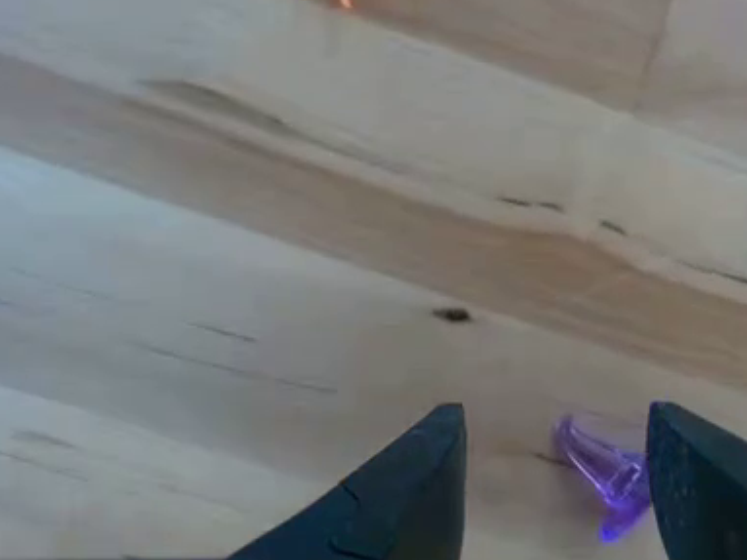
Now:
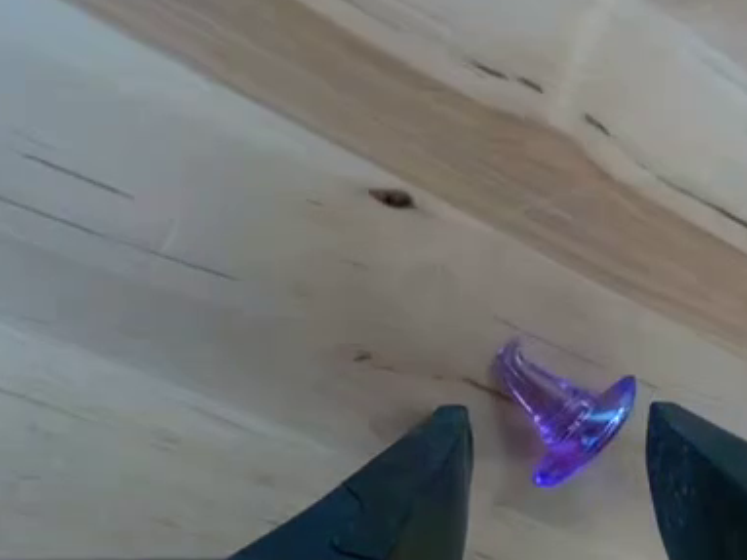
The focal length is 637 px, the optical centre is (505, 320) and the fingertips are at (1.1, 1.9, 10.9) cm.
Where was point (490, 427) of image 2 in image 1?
[556, 491]
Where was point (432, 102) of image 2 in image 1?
[471, 235]
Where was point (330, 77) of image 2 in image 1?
[390, 230]
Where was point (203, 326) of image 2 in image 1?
[313, 429]
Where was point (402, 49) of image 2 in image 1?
[443, 199]
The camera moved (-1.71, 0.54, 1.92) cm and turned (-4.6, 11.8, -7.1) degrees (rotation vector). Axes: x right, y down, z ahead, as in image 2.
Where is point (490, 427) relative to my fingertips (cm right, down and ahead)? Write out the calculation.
Match in image 1: (556, 491)
Lens distortion: small
Corrected for the turn = (556, 491) rotated by (4.6, -11.8, 7.1) degrees = (407, 435)
Shift in x = 407 - 490 = -83 px
Pixels from centre = 407 - 505 = -98 px
Depth = (focal length * move right - pixels from centre * move ahead) / shift = (637 * (-1.71) - (-98) * 1.92) / (-83) = (-1089.27 - (-188.16)) / (-83) = -901.11 / (-83) = 10.9 cm
Right of the camera = (x - centre x) * depth / focal length = (490 - 505) * 10.9 / 637 = -0.3 cm
Down from the camera = (y - centre y) * depth / focal length = (427 - 320) * 10.9 / 637 = 1.8 cm
Offset = (right, down, depth) - fingertips = (-0.3, 1.8, 10.9) - (1.1, 1.9, 10.9) = (-1.4, -0.1, 0.0) cm
Between the fingers? yes
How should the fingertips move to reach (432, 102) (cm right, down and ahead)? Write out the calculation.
Match in image 1: (471, 235)
Lens distortion: small
Corrected for the turn = (471, 235) rotated by (4.6, -11.8, 7.1) degrees = (350, 167)
Shift in x = 350 - 432 = -82 px
Pixels from centre = 350 - 505 = -155 px
Depth = (focal length * move right - pixels from centre * move ahead) / shift = (637 * (-1.71) - (-155) * 1.92) / (-82) = (-1089.27 - (-297.6)) / (-82) = -791.67 / (-82) = 9.7 cm
Right of the camera = (x - centre x) * depth / focal length = (432 - 505) * 9.7 / 637 = -1.1 cm
Down from the camera = (y - centre y) * depth / focal length = (102 - 320) * 9.7 / 637 = -3.3 cm
Offset = (right, down, depth) - fingertips = (-1.1, -3.3, 9.7) - (1.1, 1.9, 10.9) = (-2.2, -5.2, -1.2) cm
Between the fingers? no
